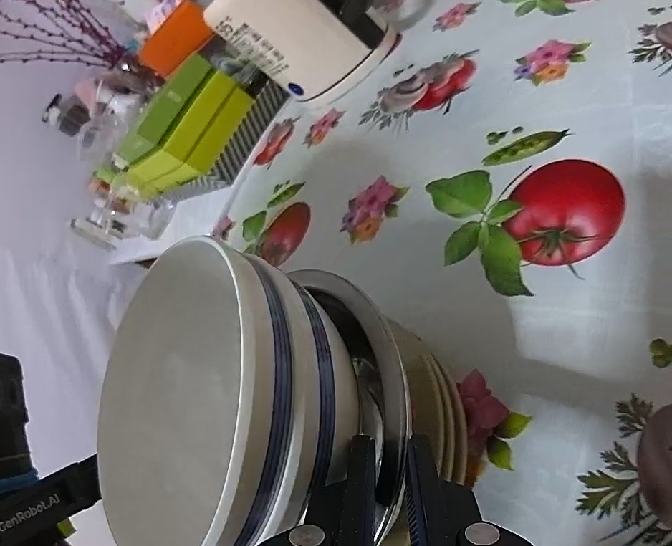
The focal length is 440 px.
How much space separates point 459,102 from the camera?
0.304m

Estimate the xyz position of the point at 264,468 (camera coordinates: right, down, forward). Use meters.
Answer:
(-0.017, 0.044, 0.094)

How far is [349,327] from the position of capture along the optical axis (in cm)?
14.9

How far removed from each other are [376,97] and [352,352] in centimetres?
32.5

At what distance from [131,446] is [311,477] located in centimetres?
9.8

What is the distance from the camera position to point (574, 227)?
0.192 m

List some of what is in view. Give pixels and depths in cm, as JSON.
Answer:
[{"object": "shiny steel dish", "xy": [385, 348], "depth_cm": 13.3}, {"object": "cream electric kettle", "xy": [296, 39], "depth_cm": 41.0}]

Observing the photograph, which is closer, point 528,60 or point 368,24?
point 528,60

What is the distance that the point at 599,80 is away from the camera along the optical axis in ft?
0.722

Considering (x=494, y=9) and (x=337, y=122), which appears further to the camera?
(x=337, y=122)

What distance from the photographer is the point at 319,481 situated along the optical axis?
10.4cm

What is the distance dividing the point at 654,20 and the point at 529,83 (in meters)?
0.110

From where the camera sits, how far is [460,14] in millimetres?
383

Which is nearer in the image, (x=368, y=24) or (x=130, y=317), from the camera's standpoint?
(x=130, y=317)

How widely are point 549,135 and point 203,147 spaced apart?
0.477m

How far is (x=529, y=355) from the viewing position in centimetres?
17.8

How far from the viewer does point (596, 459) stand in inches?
5.32

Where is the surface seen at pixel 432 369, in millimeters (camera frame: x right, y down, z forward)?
(40, 40, 178)
